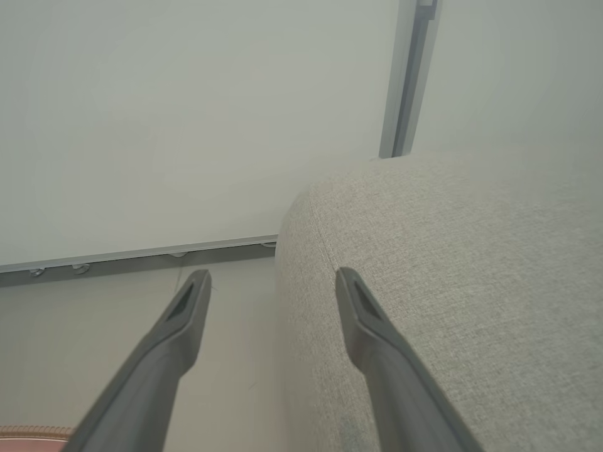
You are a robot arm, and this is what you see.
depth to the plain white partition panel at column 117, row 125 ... 52.9 centimeters
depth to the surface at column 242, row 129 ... 58.3 centimeters
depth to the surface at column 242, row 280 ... 71.1 centimeters
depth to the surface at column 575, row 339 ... 15.0 centimeters
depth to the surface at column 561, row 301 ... 16.9 centimeters
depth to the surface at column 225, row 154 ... 60.1 centimeters
